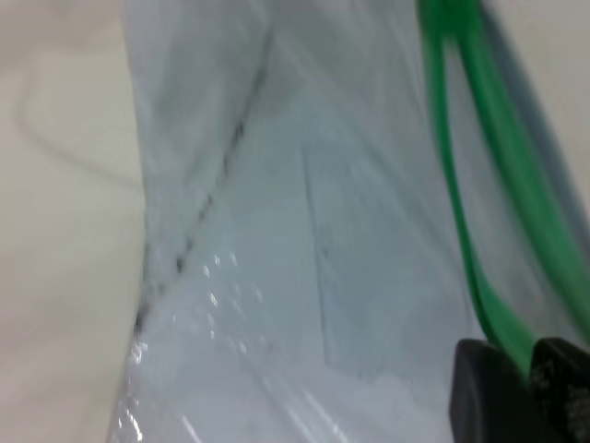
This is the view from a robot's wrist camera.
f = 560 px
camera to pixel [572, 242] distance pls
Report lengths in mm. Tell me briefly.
In camera coordinates, pixel [572, 242] has a depth of 265 millimeters.

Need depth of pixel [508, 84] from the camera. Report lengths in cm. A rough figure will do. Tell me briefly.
Pixel [508, 84] is at a depth of 29 centimeters.

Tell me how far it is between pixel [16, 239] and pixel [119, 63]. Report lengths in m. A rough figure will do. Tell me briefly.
In the real scene, pixel [16, 239] and pixel [119, 63] are separated by 0.12 meters, point to point.

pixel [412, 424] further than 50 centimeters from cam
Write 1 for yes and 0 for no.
0

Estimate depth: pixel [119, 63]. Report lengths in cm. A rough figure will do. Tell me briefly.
Pixel [119, 63] has a depth from the camera of 33 centimeters.

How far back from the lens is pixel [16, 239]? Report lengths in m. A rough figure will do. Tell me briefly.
The estimated depth of pixel [16, 239] from the camera is 0.32 meters.

